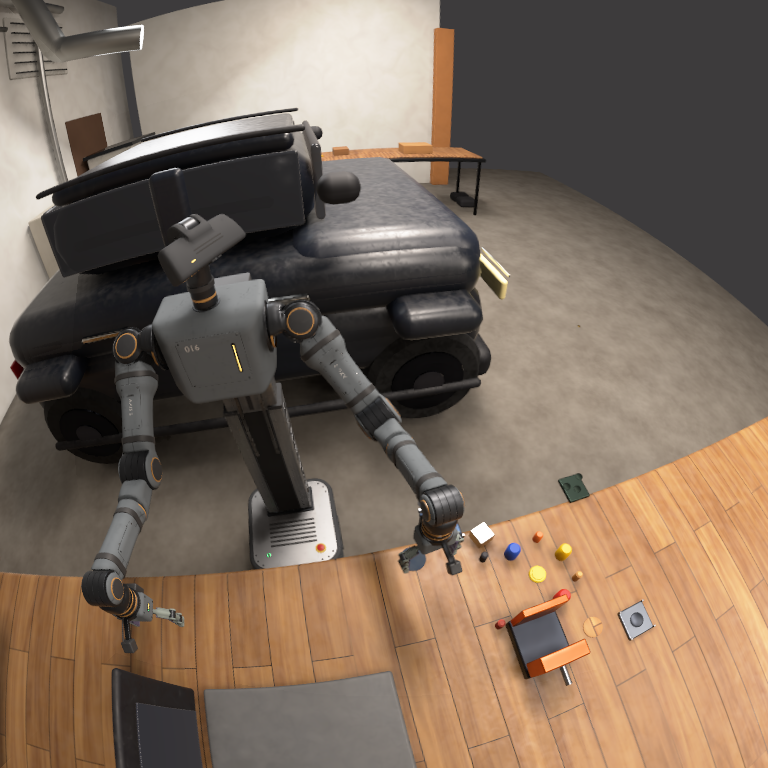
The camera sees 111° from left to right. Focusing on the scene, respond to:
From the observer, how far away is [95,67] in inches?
138.52

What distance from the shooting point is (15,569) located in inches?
59.54

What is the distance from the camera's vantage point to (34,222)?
276.6 centimetres

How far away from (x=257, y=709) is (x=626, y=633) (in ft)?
3.059

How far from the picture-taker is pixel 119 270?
1.733 m

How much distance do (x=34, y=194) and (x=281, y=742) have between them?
5164 millimetres

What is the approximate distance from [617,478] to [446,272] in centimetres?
159.6

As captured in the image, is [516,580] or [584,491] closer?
[516,580]

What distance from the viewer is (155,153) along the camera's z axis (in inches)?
51.71

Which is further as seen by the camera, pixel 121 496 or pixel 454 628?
pixel 454 628

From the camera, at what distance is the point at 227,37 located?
4.103 metres

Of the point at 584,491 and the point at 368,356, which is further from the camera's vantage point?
the point at 368,356

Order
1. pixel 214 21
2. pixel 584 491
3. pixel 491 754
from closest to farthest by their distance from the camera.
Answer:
1. pixel 491 754
2. pixel 584 491
3. pixel 214 21

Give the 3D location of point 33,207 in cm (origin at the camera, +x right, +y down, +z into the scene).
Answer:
(-385.5, -194.1, 285.2)

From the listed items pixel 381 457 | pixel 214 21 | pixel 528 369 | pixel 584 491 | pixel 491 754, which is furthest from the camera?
pixel 214 21

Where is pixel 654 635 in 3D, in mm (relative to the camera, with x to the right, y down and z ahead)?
(727, 676, 742)

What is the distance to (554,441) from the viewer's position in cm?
231.4

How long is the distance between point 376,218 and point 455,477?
4.730 feet

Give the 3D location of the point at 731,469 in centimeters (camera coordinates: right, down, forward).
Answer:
(134.6, 33.1, 110.0)

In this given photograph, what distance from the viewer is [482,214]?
5.314 meters

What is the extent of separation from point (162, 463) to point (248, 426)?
1.336 meters

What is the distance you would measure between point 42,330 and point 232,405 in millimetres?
1299

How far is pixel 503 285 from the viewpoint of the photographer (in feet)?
6.458
